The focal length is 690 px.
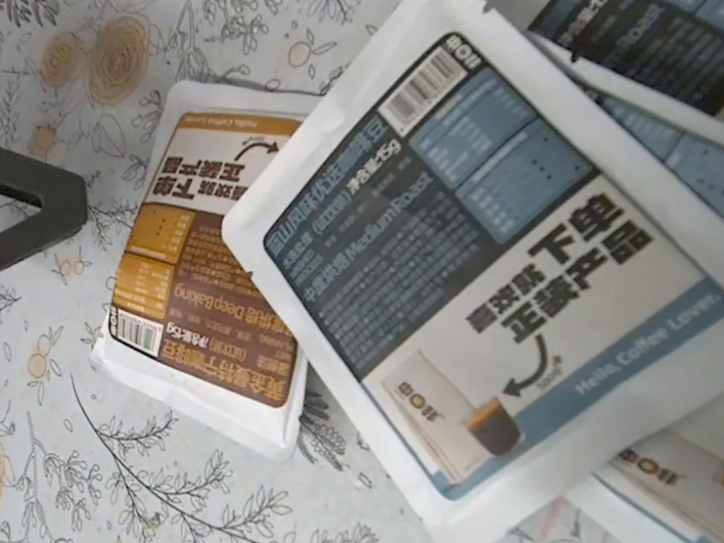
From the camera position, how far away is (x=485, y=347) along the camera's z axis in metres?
0.200

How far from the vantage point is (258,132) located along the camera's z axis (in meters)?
0.259

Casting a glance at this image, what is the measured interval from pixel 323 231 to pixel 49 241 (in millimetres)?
92

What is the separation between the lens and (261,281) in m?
0.234

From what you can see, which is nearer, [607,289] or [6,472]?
[607,289]

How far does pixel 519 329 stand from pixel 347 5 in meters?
0.138

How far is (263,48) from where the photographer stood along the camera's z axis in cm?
28.5

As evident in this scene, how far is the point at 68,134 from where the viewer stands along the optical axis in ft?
1.054

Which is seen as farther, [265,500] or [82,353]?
[82,353]

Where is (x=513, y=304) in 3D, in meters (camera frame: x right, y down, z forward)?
(0.036, 0.009, 0.199)

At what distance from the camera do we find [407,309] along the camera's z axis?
0.209 metres

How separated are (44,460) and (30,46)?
205 mm

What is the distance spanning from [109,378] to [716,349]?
0.690ft

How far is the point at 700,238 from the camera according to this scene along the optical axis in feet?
0.619

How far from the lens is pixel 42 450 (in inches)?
11.48

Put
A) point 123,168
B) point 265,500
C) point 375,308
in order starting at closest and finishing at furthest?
point 375,308, point 265,500, point 123,168

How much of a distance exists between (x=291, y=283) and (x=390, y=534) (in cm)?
8.2

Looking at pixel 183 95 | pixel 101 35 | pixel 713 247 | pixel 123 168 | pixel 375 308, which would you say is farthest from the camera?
pixel 101 35

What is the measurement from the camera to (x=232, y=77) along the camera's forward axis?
290 millimetres

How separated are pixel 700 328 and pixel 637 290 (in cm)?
1.4

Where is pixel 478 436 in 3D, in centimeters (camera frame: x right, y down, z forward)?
(2.8, 4.2, 19.9)

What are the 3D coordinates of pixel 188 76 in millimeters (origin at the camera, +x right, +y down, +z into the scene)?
(-75, -79, 298)

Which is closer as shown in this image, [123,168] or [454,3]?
[454,3]
